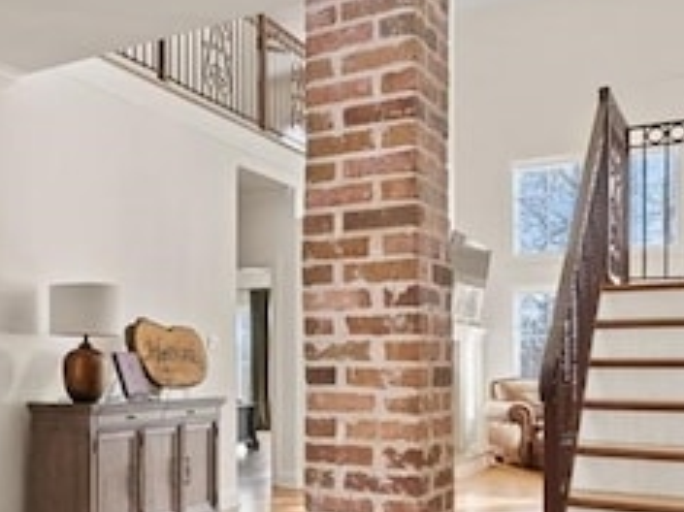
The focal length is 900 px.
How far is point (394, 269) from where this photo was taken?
2.53 meters

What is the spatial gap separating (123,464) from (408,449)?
3.02 m

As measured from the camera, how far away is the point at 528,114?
1169cm

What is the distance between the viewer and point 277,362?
889cm

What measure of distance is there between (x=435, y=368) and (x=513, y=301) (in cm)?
904

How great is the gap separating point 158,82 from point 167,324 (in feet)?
5.57

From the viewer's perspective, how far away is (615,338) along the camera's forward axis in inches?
204

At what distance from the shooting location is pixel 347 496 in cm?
251

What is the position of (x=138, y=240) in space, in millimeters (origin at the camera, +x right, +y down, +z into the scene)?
(-1413, -115, 6127)

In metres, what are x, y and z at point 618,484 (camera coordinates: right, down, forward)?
(1.18, 1.04, 4.33)

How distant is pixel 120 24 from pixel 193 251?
2.67 m

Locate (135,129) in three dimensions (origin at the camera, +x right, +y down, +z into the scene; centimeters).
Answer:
(-144, -87, 618)

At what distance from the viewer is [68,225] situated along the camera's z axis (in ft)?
17.8

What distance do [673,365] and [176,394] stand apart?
325 cm

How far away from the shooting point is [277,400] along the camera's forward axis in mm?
8689

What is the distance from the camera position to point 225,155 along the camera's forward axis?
7.38 m

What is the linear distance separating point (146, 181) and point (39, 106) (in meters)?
1.17

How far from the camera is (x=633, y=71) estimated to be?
1118 centimetres
